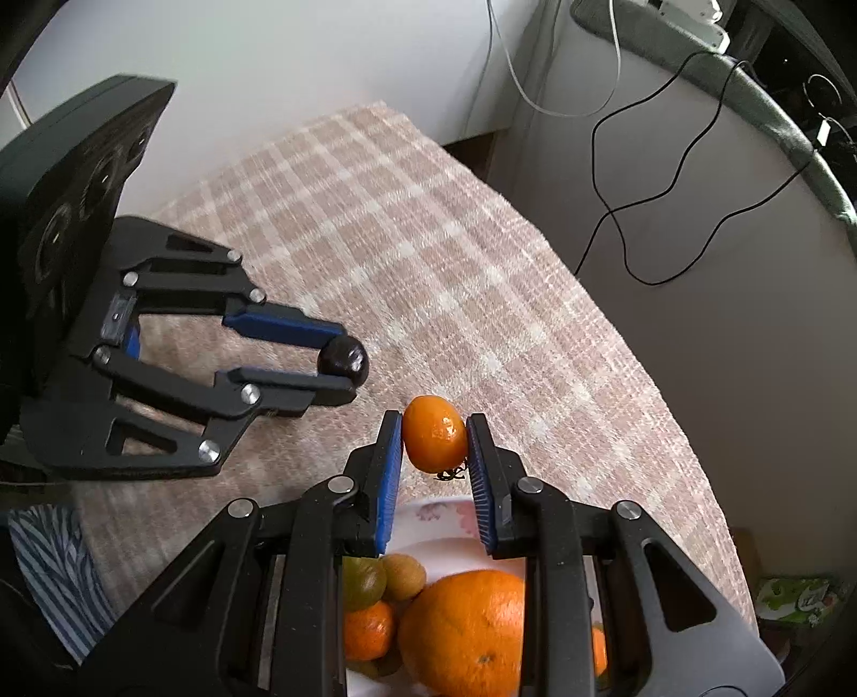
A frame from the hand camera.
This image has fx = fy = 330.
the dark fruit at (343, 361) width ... 23 mm.
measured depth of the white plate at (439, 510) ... 134 mm.
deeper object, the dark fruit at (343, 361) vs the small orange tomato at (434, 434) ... The dark fruit.
